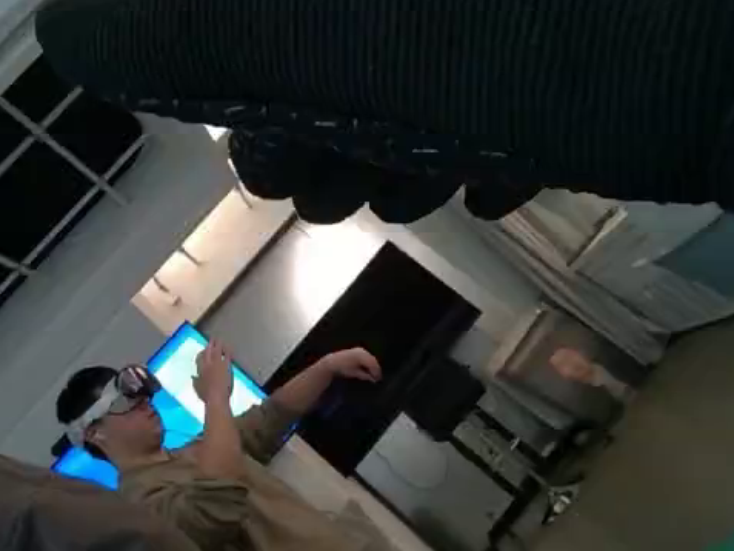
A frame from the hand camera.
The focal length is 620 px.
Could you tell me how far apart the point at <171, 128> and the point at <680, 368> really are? 2.93 metres
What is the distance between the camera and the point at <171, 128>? 3.41 metres
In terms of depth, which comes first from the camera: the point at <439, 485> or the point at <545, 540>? the point at <545, 540>
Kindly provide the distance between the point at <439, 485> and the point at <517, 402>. 0.65 metres
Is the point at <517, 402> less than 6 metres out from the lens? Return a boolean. true
